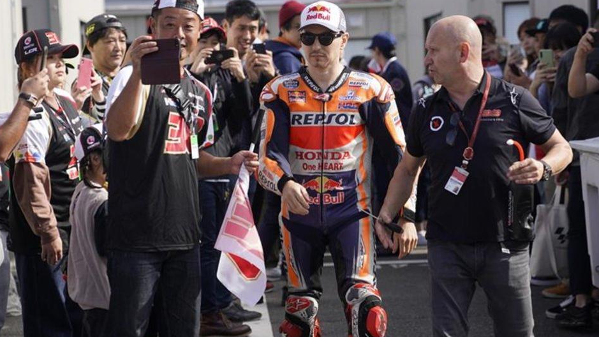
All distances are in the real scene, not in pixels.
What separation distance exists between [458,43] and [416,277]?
5050 mm

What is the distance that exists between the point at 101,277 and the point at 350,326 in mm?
1295

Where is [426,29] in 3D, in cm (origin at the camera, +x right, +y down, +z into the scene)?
(218, -239, 1804)

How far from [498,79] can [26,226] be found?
2562 mm

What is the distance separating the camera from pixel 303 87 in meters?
5.54

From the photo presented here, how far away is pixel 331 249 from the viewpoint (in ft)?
18.2

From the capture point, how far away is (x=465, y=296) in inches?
202

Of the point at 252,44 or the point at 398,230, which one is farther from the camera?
the point at 252,44

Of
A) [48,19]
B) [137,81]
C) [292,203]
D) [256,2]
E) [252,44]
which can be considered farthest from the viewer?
[256,2]

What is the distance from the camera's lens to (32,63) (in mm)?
5543

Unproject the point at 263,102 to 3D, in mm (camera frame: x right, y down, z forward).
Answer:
(-191, -354, 5607)

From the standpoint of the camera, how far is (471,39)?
5084 mm

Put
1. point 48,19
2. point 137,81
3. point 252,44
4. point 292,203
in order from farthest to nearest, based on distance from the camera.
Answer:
point 48,19 → point 252,44 → point 292,203 → point 137,81

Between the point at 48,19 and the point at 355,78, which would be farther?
the point at 48,19

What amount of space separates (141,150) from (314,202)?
3.83 feet

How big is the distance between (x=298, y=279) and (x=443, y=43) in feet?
4.79

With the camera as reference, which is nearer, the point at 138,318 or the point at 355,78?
the point at 138,318

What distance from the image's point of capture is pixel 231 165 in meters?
4.99

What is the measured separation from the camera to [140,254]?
463 cm

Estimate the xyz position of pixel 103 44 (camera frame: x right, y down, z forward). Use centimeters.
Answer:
(-127, -80, 677)

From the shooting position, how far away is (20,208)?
544cm

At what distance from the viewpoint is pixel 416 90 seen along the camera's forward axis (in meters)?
13.1

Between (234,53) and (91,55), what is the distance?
3.19ft
